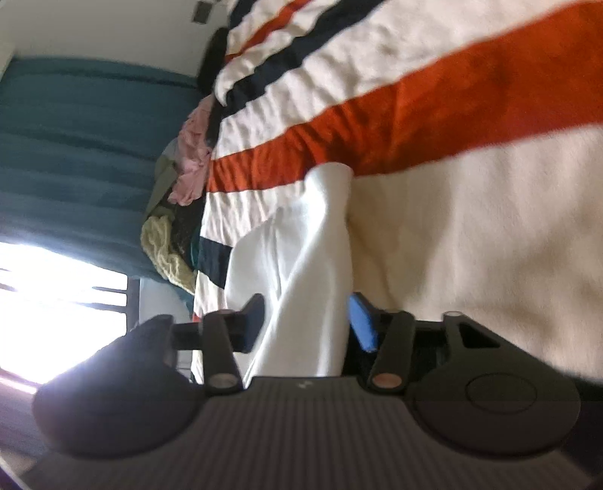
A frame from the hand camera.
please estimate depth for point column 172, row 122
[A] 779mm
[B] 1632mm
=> [B]
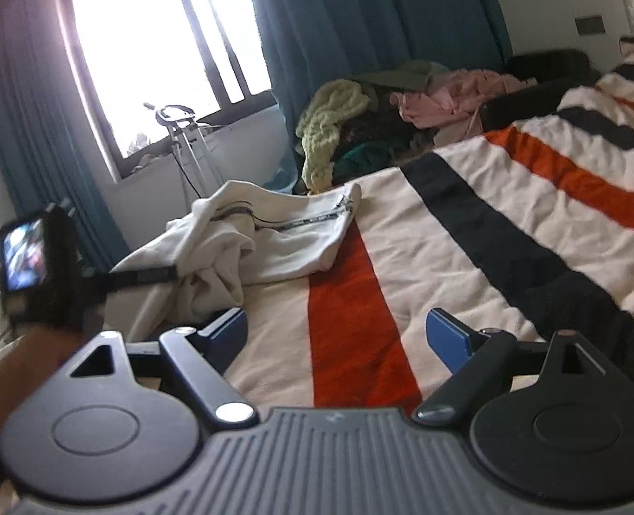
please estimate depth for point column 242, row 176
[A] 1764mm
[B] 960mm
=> [A]
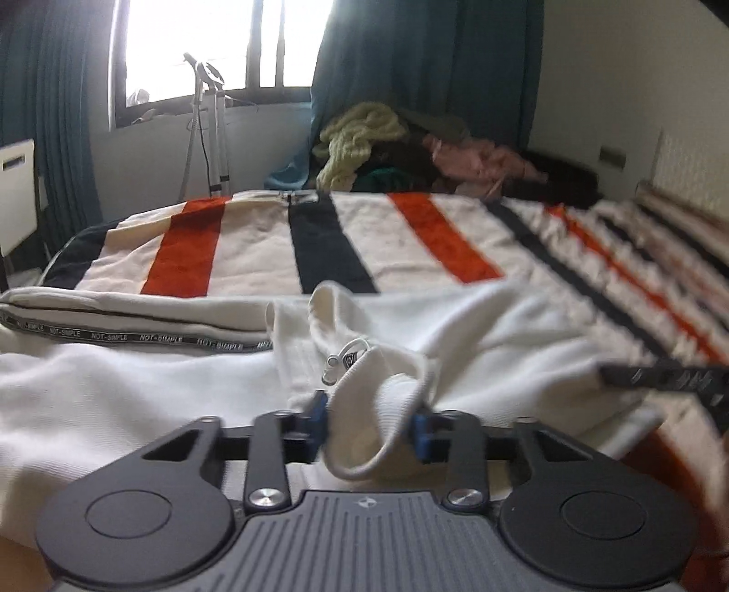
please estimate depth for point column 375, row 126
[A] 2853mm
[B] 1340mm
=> [B]
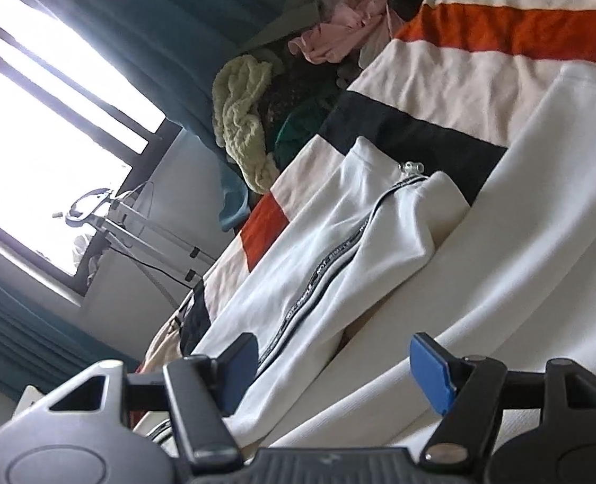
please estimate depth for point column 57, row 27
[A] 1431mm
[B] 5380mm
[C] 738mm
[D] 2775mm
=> [A]
